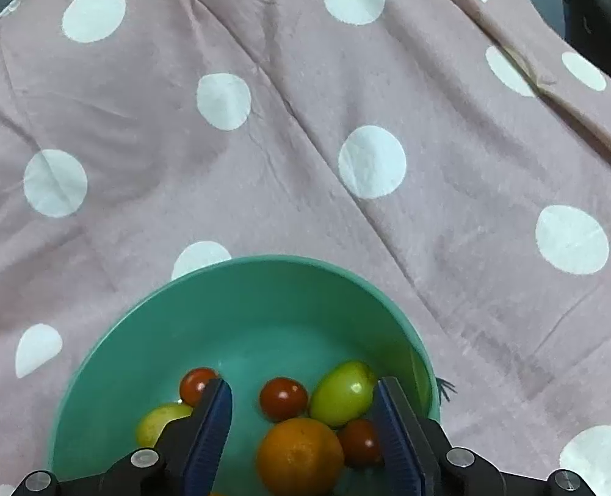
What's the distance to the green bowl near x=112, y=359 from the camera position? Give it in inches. 8.3
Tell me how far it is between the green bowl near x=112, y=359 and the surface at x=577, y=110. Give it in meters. 0.440
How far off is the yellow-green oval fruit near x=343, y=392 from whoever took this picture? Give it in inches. 7.6
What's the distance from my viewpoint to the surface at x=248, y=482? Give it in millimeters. 192
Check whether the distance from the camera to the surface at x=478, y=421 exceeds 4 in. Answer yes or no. yes
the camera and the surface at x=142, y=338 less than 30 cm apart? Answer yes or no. yes
